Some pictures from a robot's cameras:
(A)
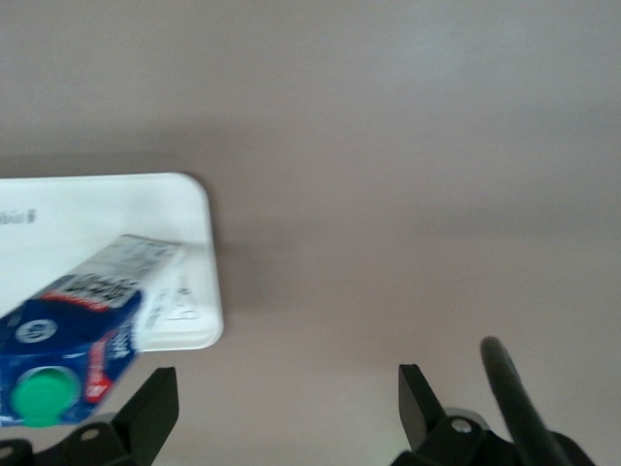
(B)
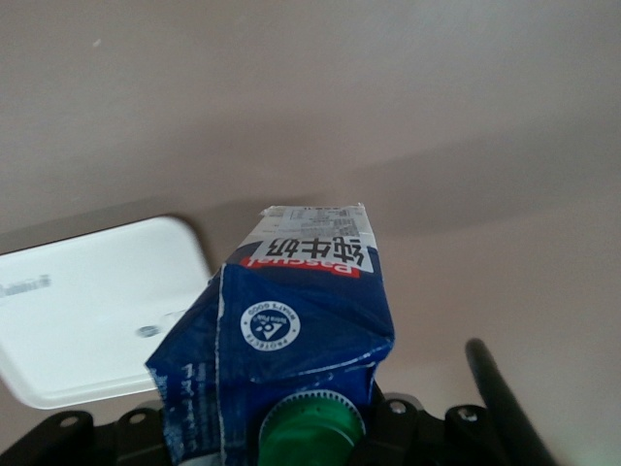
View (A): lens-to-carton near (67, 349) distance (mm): 241
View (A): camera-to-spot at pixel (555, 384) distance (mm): 520
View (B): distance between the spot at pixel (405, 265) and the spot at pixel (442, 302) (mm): 70
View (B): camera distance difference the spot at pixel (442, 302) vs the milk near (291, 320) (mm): 340
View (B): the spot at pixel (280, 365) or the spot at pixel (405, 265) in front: spot at pixel (280, 365)
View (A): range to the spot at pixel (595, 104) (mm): 388
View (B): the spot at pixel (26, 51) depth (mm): 348
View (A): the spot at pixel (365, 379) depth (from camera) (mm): 505
